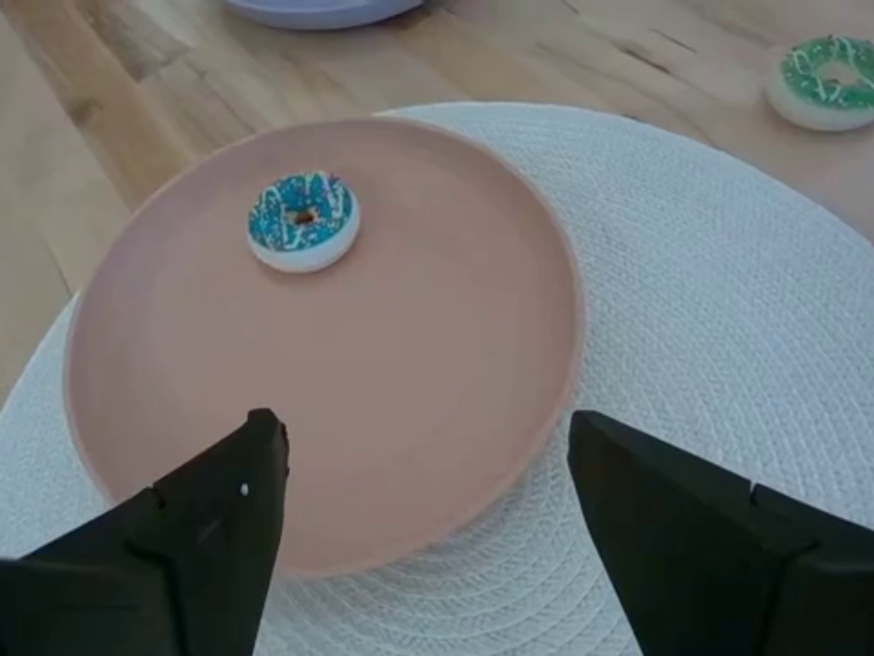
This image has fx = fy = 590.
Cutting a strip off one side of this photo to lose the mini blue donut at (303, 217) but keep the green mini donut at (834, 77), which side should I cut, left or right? Left.
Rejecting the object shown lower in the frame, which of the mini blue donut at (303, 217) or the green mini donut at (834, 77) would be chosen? The green mini donut.
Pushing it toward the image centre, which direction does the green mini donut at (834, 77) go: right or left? Left.
